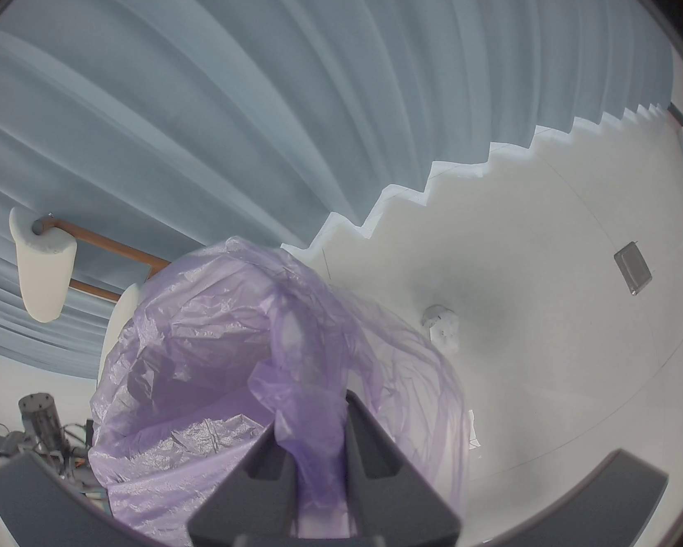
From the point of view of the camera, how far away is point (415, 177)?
1.889 feet

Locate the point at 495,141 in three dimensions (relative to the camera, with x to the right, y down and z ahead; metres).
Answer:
(0.500, -0.427, 0.541)

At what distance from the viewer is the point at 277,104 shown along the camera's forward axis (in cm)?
31.0

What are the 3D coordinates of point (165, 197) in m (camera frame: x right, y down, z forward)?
(-0.440, -0.202, 0.419)

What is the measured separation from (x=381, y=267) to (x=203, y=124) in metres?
0.56

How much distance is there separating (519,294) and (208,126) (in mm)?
769

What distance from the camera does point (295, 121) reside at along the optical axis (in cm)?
34.3

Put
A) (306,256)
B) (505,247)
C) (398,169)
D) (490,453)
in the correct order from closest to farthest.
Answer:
(490,453), (505,247), (398,169), (306,256)

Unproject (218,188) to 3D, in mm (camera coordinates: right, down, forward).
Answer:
(-305, -218, 467)

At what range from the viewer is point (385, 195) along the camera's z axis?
2.257 ft

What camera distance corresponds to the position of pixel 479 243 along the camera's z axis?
0.51 m

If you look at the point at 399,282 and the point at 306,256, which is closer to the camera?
the point at 399,282

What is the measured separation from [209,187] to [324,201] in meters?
0.34

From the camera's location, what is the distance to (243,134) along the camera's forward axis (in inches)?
16.08

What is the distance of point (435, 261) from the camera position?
0.54m

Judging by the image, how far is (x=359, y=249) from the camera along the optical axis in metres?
0.66

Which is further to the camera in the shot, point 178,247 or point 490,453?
point 178,247

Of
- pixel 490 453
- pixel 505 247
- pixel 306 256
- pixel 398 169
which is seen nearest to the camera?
pixel 490 453

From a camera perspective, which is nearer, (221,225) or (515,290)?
(515,290)

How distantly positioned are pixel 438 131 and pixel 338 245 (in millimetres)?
463

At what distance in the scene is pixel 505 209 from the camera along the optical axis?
49.9 cm

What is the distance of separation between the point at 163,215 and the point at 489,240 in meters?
0.84

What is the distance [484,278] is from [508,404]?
294mm
